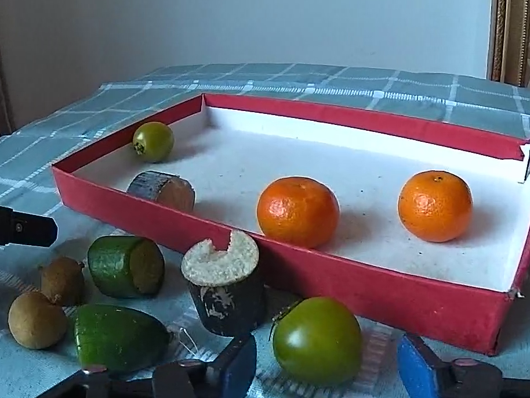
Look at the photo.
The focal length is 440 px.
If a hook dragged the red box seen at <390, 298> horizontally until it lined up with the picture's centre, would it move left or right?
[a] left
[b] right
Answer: [a]
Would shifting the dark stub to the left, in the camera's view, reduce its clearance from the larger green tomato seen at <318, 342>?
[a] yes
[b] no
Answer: [b]
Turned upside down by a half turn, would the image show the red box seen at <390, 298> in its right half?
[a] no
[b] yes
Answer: [a]
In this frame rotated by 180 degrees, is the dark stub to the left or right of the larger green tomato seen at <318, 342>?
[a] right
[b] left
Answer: [a]
